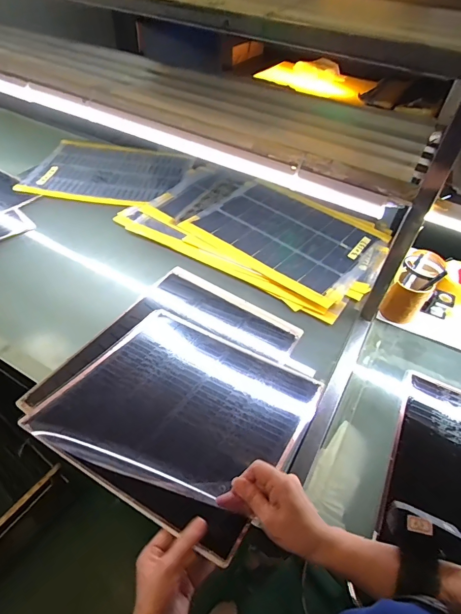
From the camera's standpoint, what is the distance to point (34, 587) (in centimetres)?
110.5

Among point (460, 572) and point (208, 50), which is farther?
point (208, 50)

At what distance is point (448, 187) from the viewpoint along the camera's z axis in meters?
0.652

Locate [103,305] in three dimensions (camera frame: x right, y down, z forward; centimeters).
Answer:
(-30.8, -0.3, 89.2)

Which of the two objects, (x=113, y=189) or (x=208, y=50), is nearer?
(x=113, y=189)

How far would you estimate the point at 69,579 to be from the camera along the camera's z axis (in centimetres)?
115.4

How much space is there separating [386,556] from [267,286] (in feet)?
1.953

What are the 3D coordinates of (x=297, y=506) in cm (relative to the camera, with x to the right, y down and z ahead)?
(7.4, 22.0, 40.7)

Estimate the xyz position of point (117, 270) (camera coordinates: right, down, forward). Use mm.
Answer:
(-389, -127, 1275)

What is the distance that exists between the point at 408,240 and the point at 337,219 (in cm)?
43.0

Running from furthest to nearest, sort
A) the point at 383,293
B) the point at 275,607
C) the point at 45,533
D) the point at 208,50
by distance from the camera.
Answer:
the point at 208,50 → the point at 45,533 → the point at 275,607 → the point at 383,293

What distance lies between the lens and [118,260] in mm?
1257

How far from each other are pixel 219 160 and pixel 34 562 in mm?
1287

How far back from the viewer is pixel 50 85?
907mm

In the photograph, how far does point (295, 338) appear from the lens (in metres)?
0.802

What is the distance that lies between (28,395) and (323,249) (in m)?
0.787

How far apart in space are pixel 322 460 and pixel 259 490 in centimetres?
23.0

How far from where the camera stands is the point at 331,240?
1.051m

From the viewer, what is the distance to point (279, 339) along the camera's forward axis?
82.1 cm

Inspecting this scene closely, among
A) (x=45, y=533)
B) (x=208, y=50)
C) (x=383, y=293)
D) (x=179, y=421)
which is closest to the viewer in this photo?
(x=179, y=421)

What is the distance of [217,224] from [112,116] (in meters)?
0.386

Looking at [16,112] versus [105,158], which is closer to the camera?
[105,158]

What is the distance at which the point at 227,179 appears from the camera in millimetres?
1236
